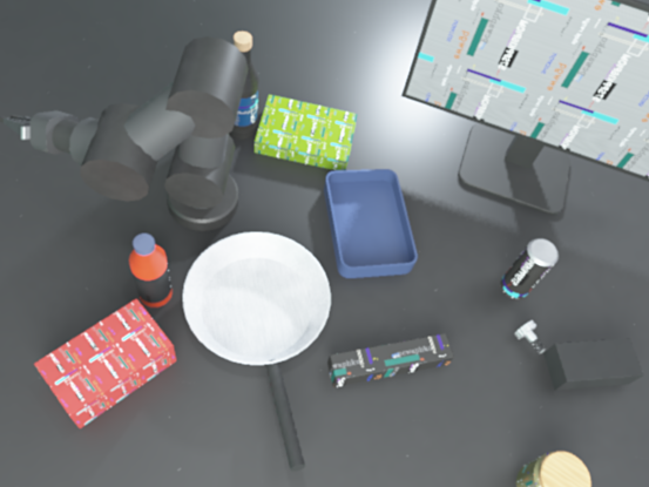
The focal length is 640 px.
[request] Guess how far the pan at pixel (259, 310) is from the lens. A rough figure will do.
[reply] ~42 inches
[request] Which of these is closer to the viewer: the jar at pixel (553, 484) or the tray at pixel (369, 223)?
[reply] the jar
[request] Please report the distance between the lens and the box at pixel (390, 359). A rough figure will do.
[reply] ~40 inches
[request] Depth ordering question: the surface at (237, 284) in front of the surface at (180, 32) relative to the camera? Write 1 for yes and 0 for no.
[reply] 1
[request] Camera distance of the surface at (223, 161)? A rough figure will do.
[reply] ~42 inches
